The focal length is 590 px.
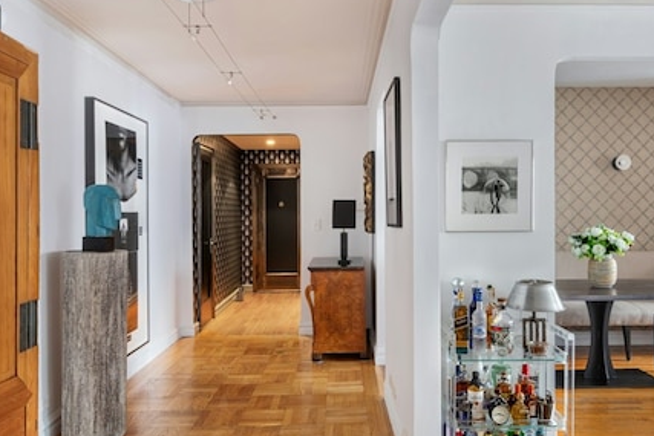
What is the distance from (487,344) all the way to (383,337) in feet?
7.69

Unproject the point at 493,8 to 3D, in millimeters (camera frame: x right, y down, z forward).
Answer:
(896, -1121, 3110)

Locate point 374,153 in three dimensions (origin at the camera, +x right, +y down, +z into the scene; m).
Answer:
(0.43, -0.57, 5.21)

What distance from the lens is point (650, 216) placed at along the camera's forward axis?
5.46m

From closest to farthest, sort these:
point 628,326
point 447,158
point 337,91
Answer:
point 447,158 → point 628,326 → point 337,91

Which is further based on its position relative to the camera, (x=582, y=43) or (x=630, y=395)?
(x=630, y=395)

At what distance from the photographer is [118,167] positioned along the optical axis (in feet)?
15.8

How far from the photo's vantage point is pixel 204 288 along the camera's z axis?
7354 mm

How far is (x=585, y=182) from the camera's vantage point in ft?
18.1

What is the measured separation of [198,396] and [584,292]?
284 cm

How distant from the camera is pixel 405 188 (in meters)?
3.10

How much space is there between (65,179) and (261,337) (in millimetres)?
3176

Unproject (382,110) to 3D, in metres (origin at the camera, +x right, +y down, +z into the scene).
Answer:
(0.43, -0.82, 4.51)

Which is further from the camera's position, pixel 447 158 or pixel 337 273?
pixel 337 273

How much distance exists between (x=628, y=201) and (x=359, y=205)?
109 inches

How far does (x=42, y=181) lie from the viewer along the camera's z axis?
3633mm

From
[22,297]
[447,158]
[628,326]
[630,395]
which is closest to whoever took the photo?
[22,297]

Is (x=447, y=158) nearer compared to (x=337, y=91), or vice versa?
(x=447, y=158)

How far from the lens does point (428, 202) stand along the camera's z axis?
2.82 metres

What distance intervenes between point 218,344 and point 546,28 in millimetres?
4484

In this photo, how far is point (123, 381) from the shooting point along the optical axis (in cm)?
364

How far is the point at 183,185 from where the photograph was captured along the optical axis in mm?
6588

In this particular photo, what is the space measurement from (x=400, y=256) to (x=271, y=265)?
23.8 ft
